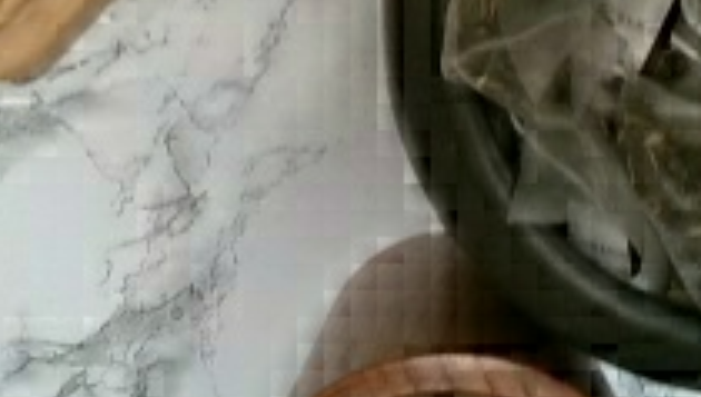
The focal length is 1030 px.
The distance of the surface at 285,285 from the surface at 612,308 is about 16.9 cm.
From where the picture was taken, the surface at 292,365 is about 36.4 cm away.
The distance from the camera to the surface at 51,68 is 35.6 cm.
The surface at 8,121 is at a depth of 36.1 cm.
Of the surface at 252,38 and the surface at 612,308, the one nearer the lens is the surface at 612,308.
